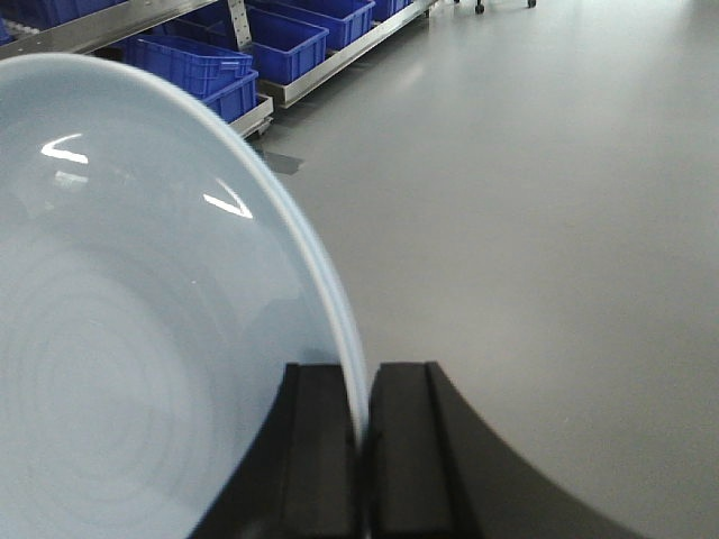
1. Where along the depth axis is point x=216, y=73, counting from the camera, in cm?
Its depth is about 207.5 cm.
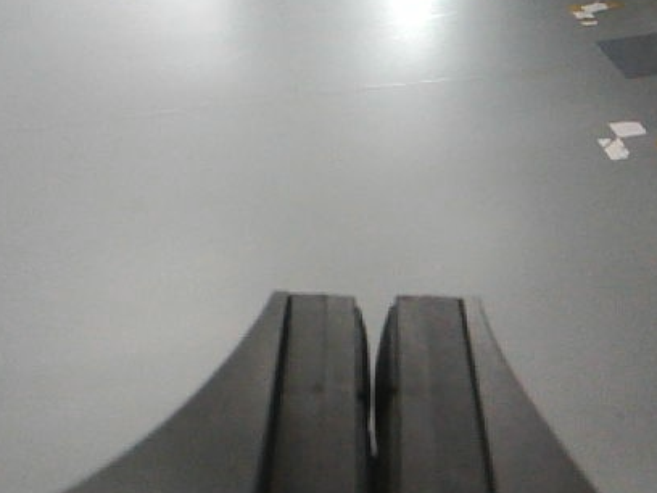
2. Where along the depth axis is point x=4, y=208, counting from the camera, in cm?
Its depth is about 156.2 cm.
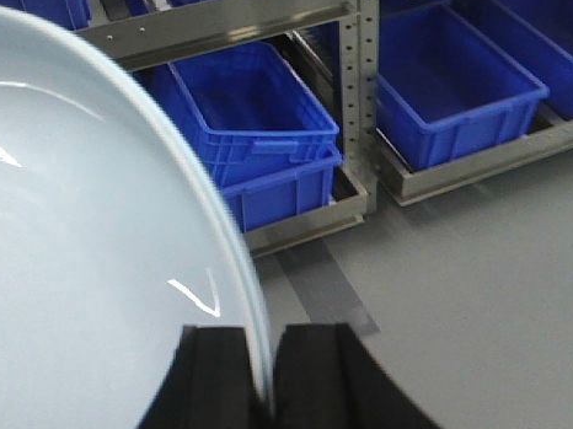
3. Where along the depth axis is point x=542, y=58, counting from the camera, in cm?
Its depth is about 161.7 cm.
